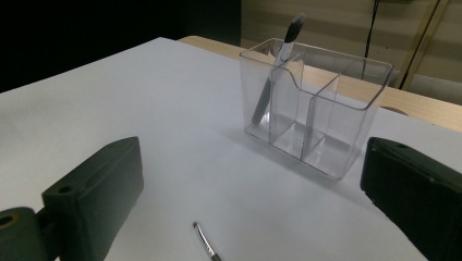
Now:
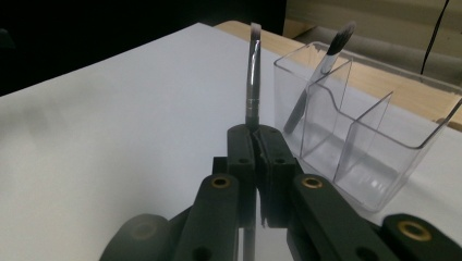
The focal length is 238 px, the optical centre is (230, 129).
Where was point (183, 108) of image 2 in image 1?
[152, 111]
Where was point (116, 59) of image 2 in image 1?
[74, 71]
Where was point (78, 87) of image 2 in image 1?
[33, 100]
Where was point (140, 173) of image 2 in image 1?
hidden
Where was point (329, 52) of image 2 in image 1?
[286, 40]
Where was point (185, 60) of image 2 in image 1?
[150, 69]
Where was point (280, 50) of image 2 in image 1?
hidden
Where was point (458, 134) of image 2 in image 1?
[394, 114]
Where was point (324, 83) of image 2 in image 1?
[284, 67]
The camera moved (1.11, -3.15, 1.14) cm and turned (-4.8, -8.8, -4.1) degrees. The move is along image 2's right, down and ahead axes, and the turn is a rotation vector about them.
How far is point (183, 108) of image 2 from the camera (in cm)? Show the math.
In image 1: (152, 111)
Lens distortion: small
Without the rotation = (152, 111) rotated by (4.8, 8.8, 4.1) degrees = (192, 88)
Shift in y = 88 − 108 = -20 px
Pixels from centre = 88 − 129 = -41 px
Depth = (focal length × move down − pixels from centre × move ahead) ÷ shift = (238 × (-3.15) − (-41) × 1.14) ÷ (-20) = (-749.7 − (-46.74)) ÷ (-20) = -702.96 ÷ (-20) = 35.1 cm
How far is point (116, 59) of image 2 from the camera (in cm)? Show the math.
In image 1: (74, 71)
Lens distortion: small
Without the rotation = (74, 71) rotated by (4.8, 8.8, 4.1) degrees = (124, 46)
Shift in y = 46 − 59 = -13 px
Pixels from centre = 46 − 129 = -83 px
Depth = (focal length × move down − pixels from centre × move ahead) ÷ shift = (238 × (-3.15) − (-83) × 1.14) ÷ (-13) = (-749.7 − (-94.62)) ÷ (-13) = -655.08 ÷ (-13) = 50.4 cm
